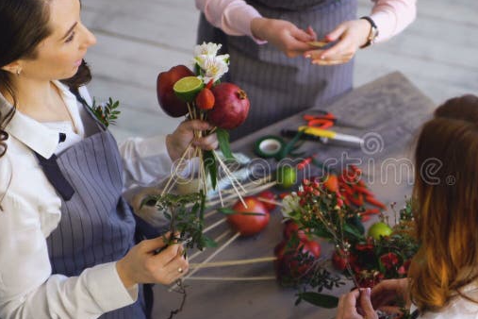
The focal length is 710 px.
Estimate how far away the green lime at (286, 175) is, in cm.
184.7
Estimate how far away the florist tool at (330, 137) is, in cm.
195.5
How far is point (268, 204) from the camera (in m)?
1.80
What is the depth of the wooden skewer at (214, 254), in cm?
170.0
